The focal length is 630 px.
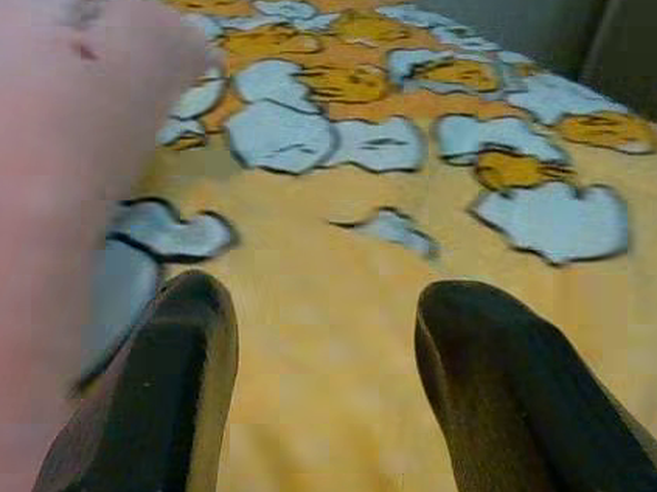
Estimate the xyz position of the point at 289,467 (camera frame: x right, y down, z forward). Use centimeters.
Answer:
(-1.4, 8.1, 23.0)

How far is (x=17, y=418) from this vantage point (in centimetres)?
18.5

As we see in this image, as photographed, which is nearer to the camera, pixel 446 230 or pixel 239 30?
pixel 446 230

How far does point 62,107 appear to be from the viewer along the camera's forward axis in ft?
0.849

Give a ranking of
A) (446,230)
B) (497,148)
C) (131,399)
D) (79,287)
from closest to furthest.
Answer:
(131,399)
(79,287)
(446,230)
(497,148)

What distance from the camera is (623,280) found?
0.427 m

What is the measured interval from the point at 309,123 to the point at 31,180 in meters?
0.372

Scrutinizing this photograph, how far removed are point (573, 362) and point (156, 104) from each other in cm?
30.1

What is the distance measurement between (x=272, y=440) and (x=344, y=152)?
0.327m

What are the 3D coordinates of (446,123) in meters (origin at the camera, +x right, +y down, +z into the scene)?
(0.112, -0.117, 0.612)

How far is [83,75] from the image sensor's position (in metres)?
0.279

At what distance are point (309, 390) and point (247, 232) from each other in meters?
0.109

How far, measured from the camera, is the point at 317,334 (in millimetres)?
272

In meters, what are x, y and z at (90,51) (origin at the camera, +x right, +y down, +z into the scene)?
(-0.114, -0.093, 0.293)

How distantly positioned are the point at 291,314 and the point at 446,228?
0.200 meters

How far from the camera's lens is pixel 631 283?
0.425 metres

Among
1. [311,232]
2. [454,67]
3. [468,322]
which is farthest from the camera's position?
[454,67]

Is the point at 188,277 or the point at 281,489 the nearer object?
the point at 188,277

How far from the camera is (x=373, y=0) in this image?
1.080 meters

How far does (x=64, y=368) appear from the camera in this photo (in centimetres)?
20.9

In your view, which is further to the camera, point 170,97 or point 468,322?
point 170,97

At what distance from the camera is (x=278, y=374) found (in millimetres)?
255

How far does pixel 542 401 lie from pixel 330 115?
546 millimetres
